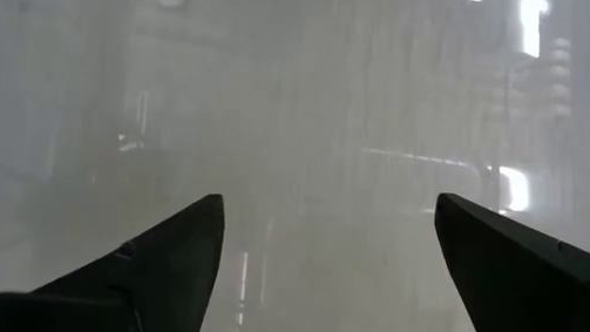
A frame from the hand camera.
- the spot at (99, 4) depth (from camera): 17 cm.
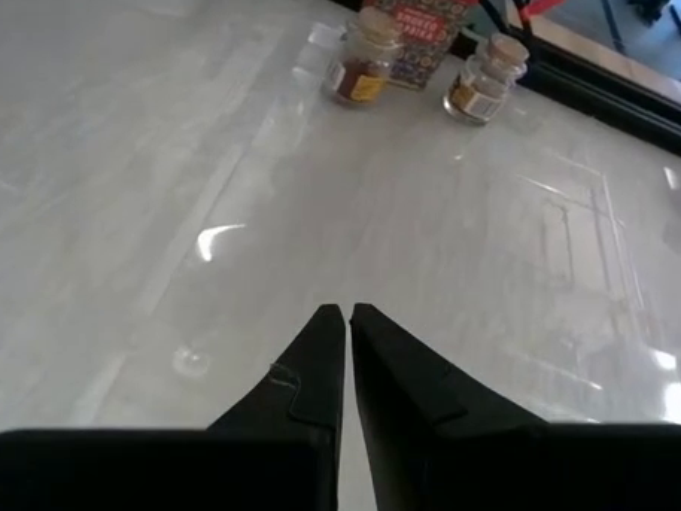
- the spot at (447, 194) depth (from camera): 32 cm.
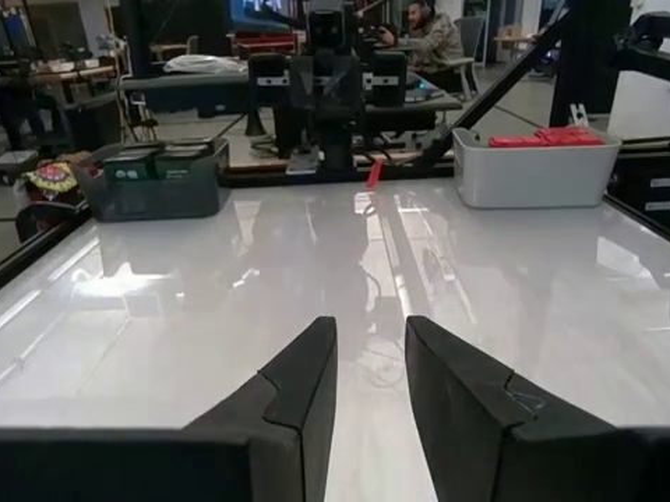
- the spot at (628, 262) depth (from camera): 45 cm.
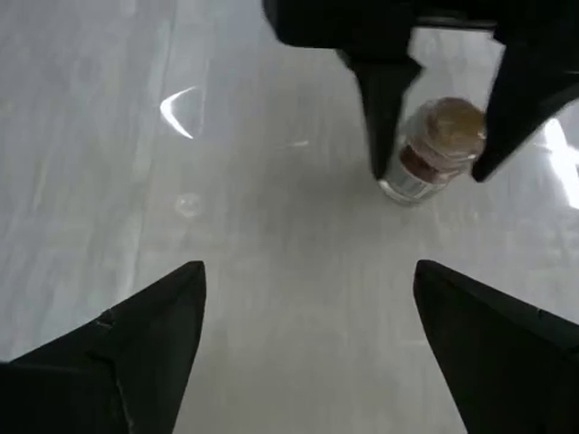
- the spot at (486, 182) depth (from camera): 26 cm.
